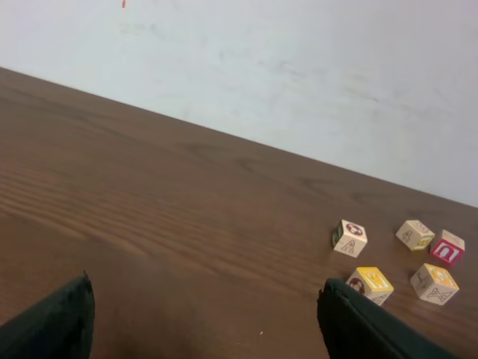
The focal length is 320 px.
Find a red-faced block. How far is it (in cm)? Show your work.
Pixel: (447, 245)
Edges: (441, 259), (455, 235)
Span in pixels = √((455 − 441)² + (259 − 235)²) = 28 px
Physical span ≈ 3.8 cm
Distance = focal length × physical span / span in pixels = 320 × 3.8 / 28 = 43.4 cm
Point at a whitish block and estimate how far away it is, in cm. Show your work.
Pixel: (434, 284)
Edges: (420, 298), (446, 271)
Span in pixels = √((446 − 420)² + (298 − 271)²) = 37 px
Physical span ≈ 4.3 cm
Distance = focal length × physical span / span in pixels = 320 × 4.3 / 37 = 37.2 cm
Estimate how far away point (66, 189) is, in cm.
36.6
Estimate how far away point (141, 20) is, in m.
0.521
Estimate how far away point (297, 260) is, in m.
0.371
